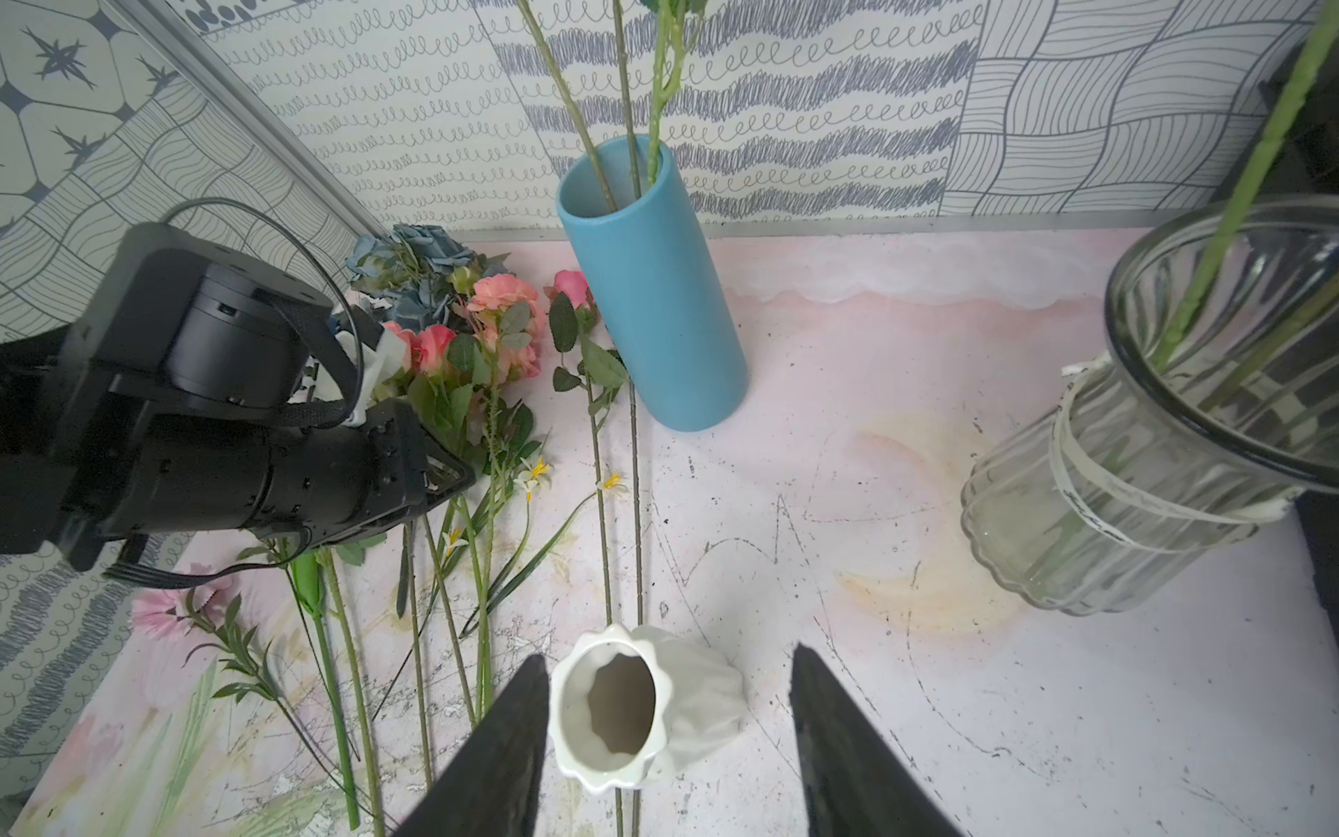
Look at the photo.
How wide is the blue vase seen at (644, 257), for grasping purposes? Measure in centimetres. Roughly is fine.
Somewhere near 8 cm.
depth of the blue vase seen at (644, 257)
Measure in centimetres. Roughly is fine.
The camera is 27 cm from the blue vase seen at (644, 257).
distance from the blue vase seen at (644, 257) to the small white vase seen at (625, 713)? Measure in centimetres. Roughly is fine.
Just about 21 cm.
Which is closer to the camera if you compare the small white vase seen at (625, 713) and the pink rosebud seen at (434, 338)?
The small white vase is in front.
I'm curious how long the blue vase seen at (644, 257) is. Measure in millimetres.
close to 213 mm
